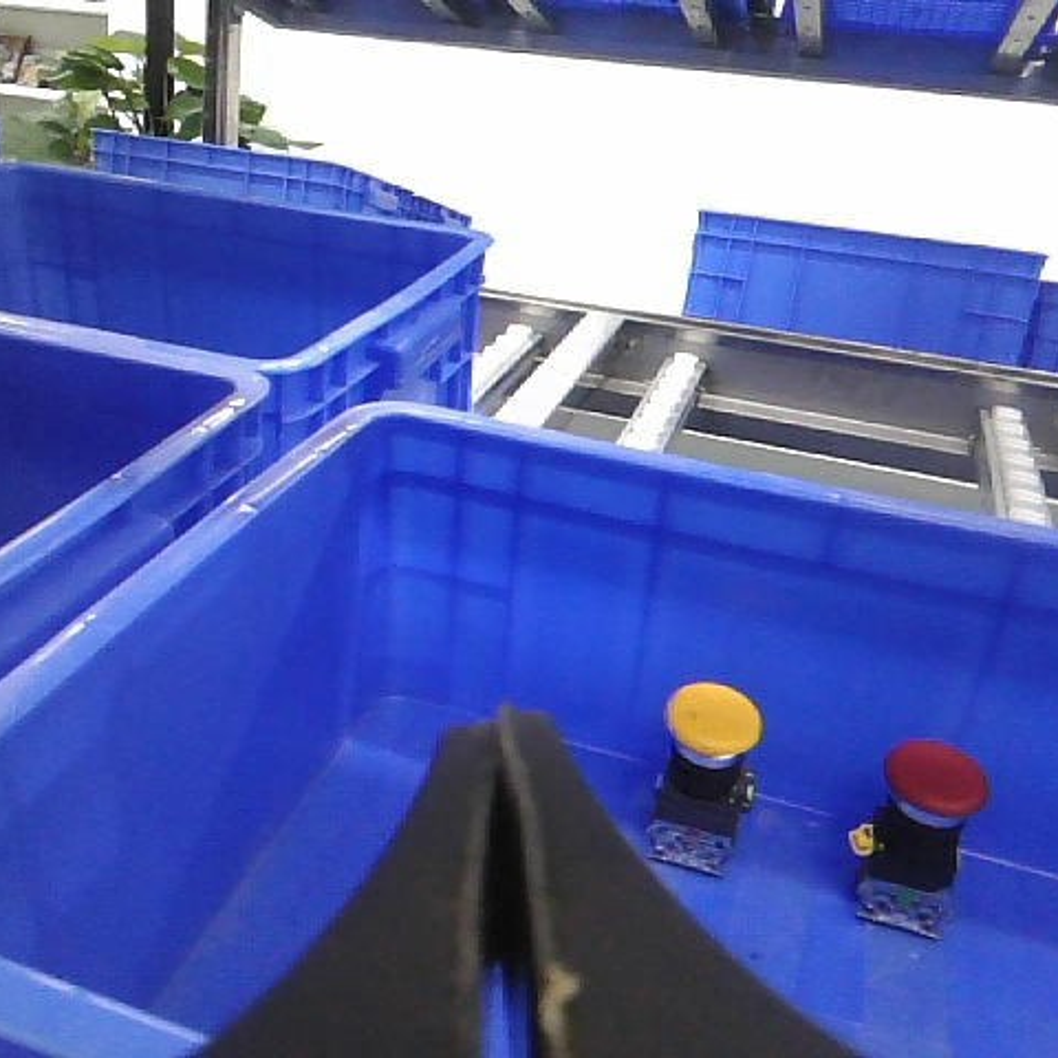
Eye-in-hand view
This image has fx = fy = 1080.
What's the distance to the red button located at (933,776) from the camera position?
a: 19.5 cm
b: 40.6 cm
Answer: b
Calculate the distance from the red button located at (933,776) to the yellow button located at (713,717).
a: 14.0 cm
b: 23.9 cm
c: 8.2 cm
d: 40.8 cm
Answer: c
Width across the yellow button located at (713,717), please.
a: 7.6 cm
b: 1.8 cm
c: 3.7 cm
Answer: c
